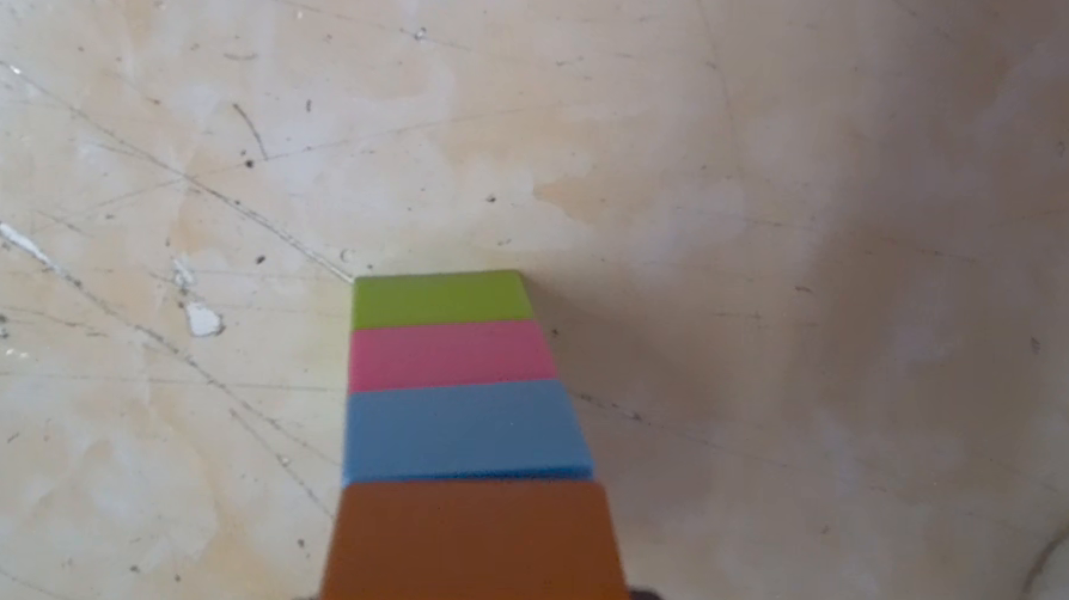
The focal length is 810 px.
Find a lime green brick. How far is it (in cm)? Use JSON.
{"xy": [438, 298], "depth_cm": 14.1}
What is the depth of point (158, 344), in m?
0.15
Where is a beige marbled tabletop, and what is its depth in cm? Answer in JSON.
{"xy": [52, 0], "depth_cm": 13.0}
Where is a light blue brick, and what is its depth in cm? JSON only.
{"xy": [464, 433], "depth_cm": 10.6}
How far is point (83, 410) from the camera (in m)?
0.15
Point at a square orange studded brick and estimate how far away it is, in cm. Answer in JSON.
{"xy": [469, 558], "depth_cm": 8.6}
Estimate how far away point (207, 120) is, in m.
0.14
